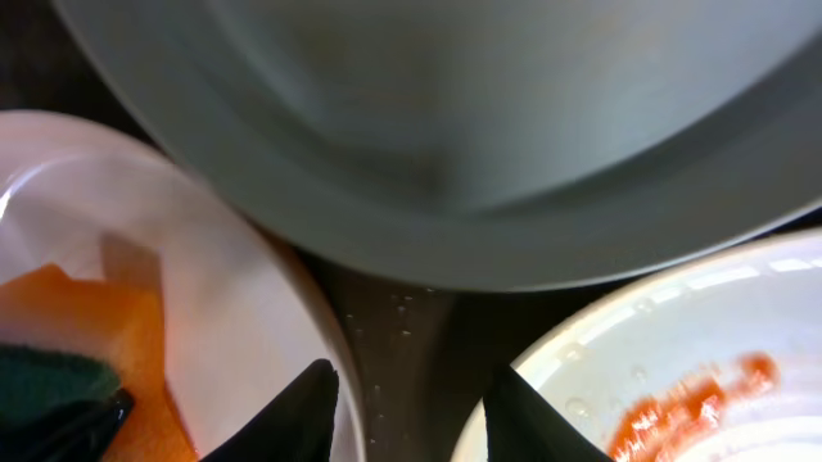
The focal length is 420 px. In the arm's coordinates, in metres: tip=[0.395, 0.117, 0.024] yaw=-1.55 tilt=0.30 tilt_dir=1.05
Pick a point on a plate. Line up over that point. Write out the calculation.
Plate: pixel (726, 307)
Going straight down, the gripper lands at: (435, 317)
Offset right in the picture ~ 0.071 m
Offset up in the picture ~ 0.015 m
Picture right, in the arm's axes = (cos(yaw), sin(yaw)) = (cos(-1.55), sin(-1.55)) = (0.021, -1.000)
Picture up, in the arm's axes = (-sin(yaw), cos(yaw)) = (1.000, 0.021)
Move = offset right * picture right + offset up * picture up = 0.071 * (0.021, -1.000) + 0.015 * (1.000, 0.021) = (0.016, -0.071) m
Target = tip + move = (0.395, 0.117) + (0.016, -0.071) = (0.411, 0.046) m
Distance to move = sqrt(0.016**2 + (-0.071)**2) = 0.073 m
Lined up already (within 0.02 m)? 0.073 >= 0.02, so no
